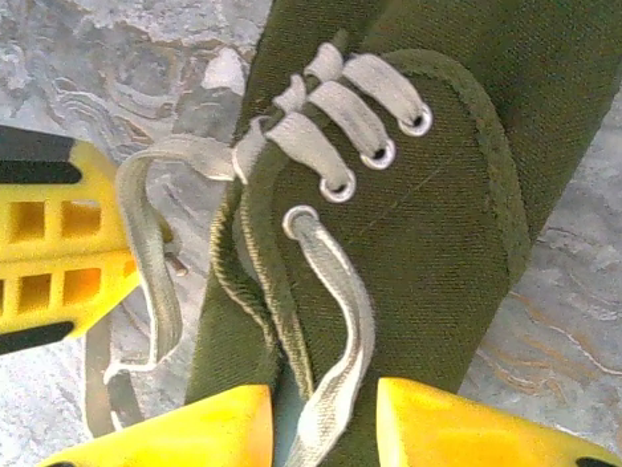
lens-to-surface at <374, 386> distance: 4.8 inches
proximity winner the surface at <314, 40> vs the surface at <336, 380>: the surface at <336, 380>
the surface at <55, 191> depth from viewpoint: 5.1 inches
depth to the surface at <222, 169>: 5.1 inches
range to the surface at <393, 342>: 4.7 inches
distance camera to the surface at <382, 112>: 4.5 inches
